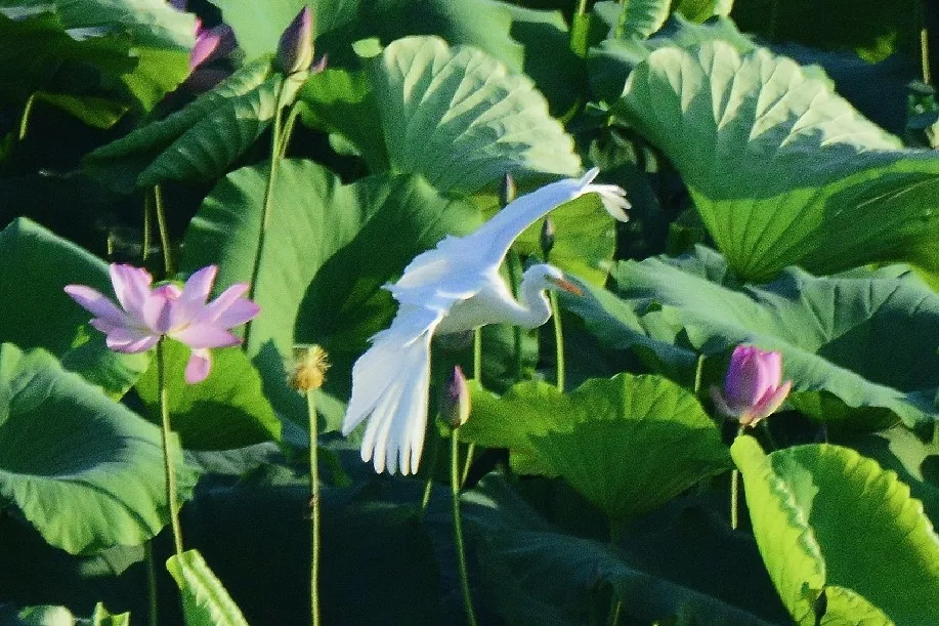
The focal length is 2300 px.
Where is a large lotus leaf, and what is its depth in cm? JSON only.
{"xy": [317, 258], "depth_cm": 420.9}
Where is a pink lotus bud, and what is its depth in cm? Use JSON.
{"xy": [752, 385], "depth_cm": 335.3}
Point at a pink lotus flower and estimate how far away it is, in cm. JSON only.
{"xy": [168, 315], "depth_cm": 301.9}
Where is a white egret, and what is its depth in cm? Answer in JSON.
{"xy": [453, 309], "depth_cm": 344.5}
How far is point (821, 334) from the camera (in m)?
3.994
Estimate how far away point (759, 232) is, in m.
4.281
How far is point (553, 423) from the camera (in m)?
3.515
